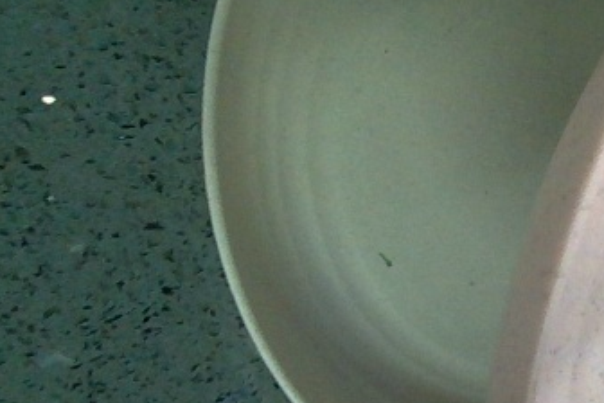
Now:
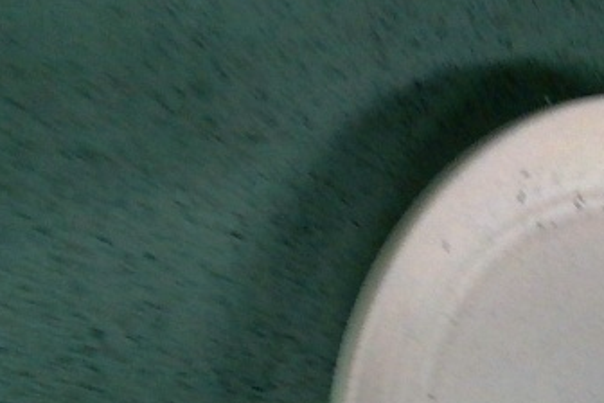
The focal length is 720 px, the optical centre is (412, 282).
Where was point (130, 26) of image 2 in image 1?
out of view
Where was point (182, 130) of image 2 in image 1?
out of view
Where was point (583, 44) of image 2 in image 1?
out of view
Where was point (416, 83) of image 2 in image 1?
out of view
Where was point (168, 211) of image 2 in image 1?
out of view
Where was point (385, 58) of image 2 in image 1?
out of view
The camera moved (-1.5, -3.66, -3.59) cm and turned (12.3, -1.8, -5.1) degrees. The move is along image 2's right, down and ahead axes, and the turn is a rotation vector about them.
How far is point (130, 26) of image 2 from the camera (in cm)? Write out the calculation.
In image 1: out of view, so can't triangulate
Depth by eye ≈ 20.5 cm
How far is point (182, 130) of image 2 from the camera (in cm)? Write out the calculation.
In image 1: out of view, so can't triangulate
Depth by eye ≈ 20.9 cm
